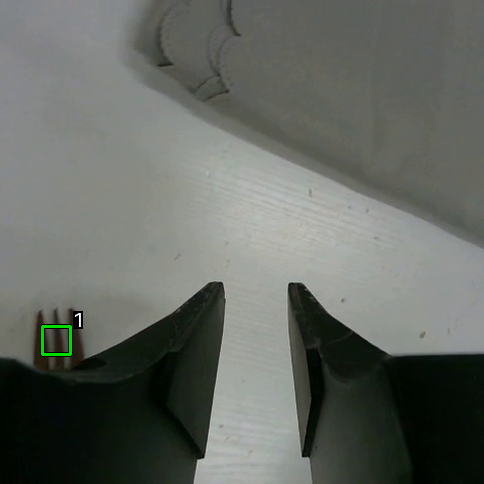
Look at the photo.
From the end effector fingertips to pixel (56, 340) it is 4.8 in.
